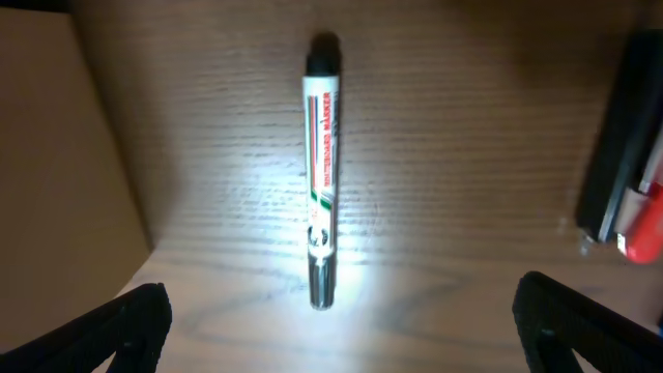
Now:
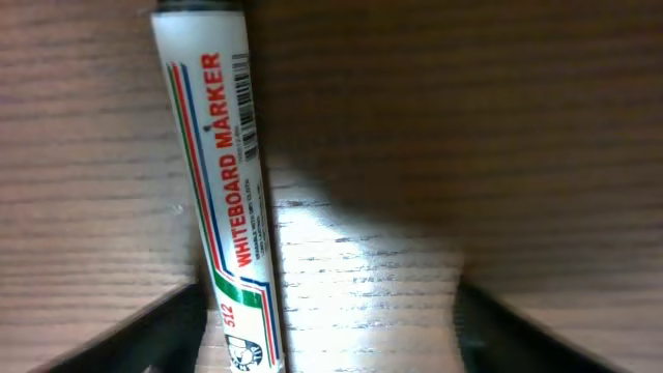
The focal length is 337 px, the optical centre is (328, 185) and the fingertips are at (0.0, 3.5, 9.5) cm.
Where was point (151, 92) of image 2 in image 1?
[288, 104]
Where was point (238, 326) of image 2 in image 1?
[318, 219]
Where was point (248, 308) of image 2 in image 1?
[324, 209]
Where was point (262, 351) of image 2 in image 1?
[327, 237]
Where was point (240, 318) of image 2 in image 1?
[320, 214]
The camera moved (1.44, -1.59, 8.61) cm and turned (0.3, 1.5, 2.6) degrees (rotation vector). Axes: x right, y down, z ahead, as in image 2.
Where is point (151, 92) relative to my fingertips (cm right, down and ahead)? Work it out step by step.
Same point in image 1: (288, 104)
Lens distortion: small
Without the rotation = (288, 104) rotated by (-0.3, -1.5, -2.6) degrees = (275, 108)
Disparity in x = 275 - 151 = 124 px
Pixels from centre = 275 - 328 = -53 px
Depth = (focal length × move right - pixels from centre × move ahead) / disparity = (337 × 1.44 - (-53) × 8.61) / 124 = (485.28 - (-456.33)) / 124 = 941.61 / 124 = 7.6 cm
Right of the camera = (x - centre x) × depth / focal length = (151 - 328) × 7.6 / 337 = -4.0 cm
Down from the camera = (y - centre y) × depth / focal length = (92 - 185) × 7.6 / 337 = -2.1 cm
From the fingertips = (right, down, depth) - fingertips = (-4.0, -2.1, 7.6) - (0.0, 3.5, 9.5) = (-4.0, -5.6, -1.9) cm
Between the fingers? no
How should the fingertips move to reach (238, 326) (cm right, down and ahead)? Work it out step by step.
Same point in image 1: (318, 219)
Lens distortion: small
Without the rotation = (318, 219) rotated by (-0.3, -1.5, -2.6) degrees = (311, 221)
Disparity in y = 221 - 326 = -105 px
Pixels from centre = 221 - 185 = 36 px
Depth = (focal length × move down - pixels from centre × move ahead) / disparity = (337 × (-1.59) - 36 × 8.61) / (-105) = (-535.83 - 309.96) / (-105) = -845.79 / (-105) = 8.1 cm
Right of the camera = (x - centre x) × depth / focal length = (238 - 328) × 8.1 / 337 = -2.2 cm
Down from the camera = (y - centre y) × depth / focal length = (326 - 185) × 8.1 / 337 = 3.4 cm
From the fingertips = (right, down, depth) - fingertips = (-2.2, 3.4, 8.1) - (0.0, 3.5, 9.5) = (-2.2, -0.1, -1.4) cm
Between the fingers? maybe
